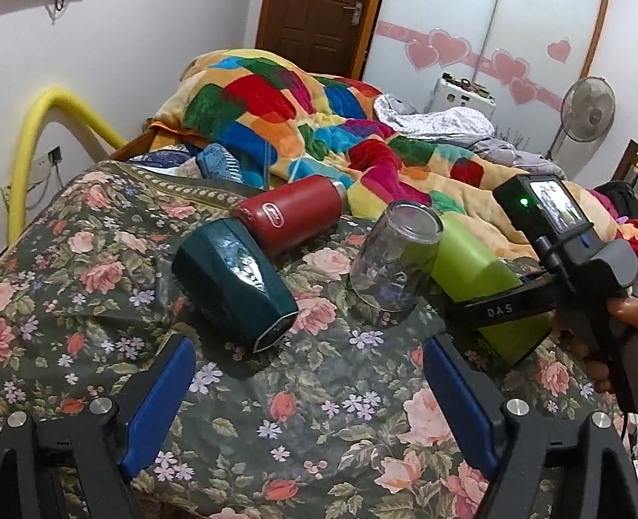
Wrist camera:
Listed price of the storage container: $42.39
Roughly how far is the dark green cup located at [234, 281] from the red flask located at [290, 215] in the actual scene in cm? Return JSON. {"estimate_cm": 10.1}
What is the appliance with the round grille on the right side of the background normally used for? Circulating air to cool people
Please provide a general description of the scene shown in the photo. The photo shows a room in which several containers, including a clear one, lie or stand on a floral covering in front of a pair of gripper jaws. A hand on the right holds a dark device with a small lit screen. A multicoloured blanket, a fan and pale doors decorated with hearts are visible in the background.
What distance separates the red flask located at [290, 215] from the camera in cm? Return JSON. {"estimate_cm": 29.5}
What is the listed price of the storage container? $42.39
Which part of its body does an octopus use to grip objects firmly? An octopus grips objects firmly with the suckers on its arms.
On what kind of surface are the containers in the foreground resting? They are resting on a dark covering printed with flowers and leaves.
